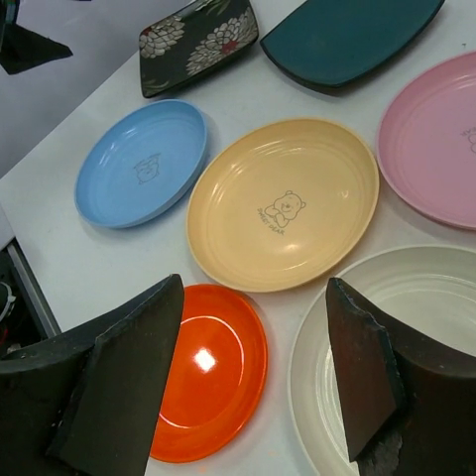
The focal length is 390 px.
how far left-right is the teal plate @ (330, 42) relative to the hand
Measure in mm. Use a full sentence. To line the gripper up with the teal plate @ (330, 42), it needs to move 78 mm to the right.
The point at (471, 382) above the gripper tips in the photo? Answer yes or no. No.
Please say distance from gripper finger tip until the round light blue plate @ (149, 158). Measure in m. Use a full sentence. Measured from the fingertips, the round light blue plate @ (149, 158) is 0.421 m away.
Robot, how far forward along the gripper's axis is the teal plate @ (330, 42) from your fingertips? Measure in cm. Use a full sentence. The approach depth from the fingertips to the teal plate @ (330, 42) is about 41.1 cm.
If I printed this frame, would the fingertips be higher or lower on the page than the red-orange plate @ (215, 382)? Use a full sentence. In the frame, the fingertips appear higher than the red-orange plate @ (215, 382).
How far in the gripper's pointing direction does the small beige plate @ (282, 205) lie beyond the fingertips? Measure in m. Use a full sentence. The gripper's remaining advance to be level with the small beige plate @ (282, 205) is 0.200 m.
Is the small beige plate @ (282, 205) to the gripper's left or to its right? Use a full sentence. For alignment with the small beige plate @ (282, 205), the direction of travel is right.
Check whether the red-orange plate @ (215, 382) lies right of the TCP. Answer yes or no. No.
